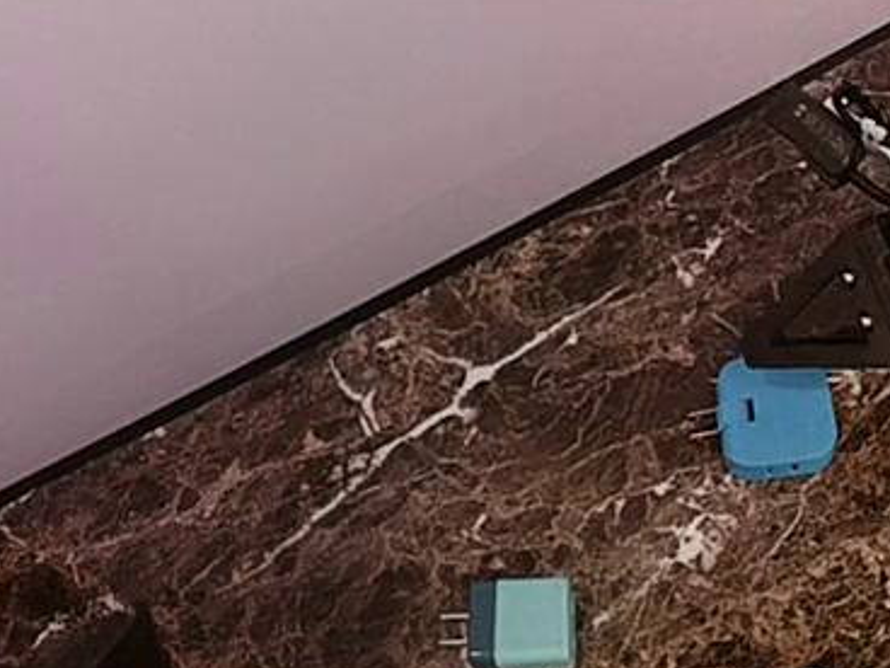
Q: To switch this shot from landscape to portrait, suppose you rotate it a quarter turn to the left, counterclockwise. Would the plug seen at [777, 422] then sit above or below the small teal block seen at [518, 615]?
A: above
Q: If you widened the canvas to add room next to the plug seen at [777, 422] on the side away from the small teal block seen at [518, 615], which edge would you extend, right or left?
A: right
